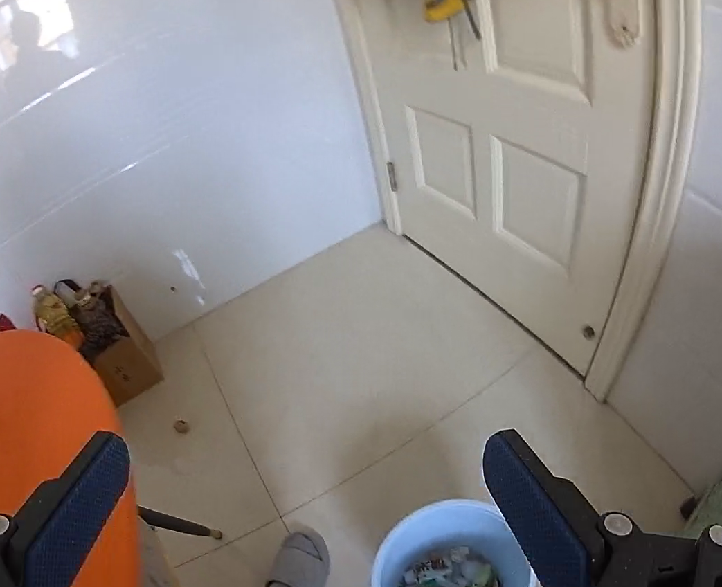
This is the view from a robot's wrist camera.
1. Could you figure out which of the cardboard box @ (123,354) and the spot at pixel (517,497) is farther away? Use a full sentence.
Of the cardboard box @ (123,354) and the spot at pixel (517,497), the camera is farther from the cardboard box @ (123,354).
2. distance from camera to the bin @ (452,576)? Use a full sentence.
From the viewpoint of this photo, the bin @ (452,576) is 70.1 centimetres away.
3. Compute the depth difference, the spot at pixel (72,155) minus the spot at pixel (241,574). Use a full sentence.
With the spot at pixel (241,574) set to zero depth, the spot at pixel (72,155) sits at 14.6 centimetres.
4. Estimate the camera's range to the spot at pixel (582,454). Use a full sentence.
The photo places the spot at pixel (582,454) at a depth of 89.0 centimetres.
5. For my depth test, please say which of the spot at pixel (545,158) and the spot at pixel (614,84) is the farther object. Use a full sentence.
Measured from the camera, the farther of the spot at pixel (545,158) and the spot at pixel (614,84) is the spot at pixel (545,158).
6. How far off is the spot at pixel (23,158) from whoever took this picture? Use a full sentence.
The scene depth at the spot at pixel (23,158) is 84.8 centimetres.
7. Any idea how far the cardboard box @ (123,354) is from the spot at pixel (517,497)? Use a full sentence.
The spot at pixel (517,497) lies at a distance from the cardboard box @ (123,354) of about 124.1 centimetres.
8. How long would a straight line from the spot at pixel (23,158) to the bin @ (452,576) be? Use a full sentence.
Taking depth into account, the spot at pixel (23,158) and the bin @ (452,576) are 145.1 centimetres apart.
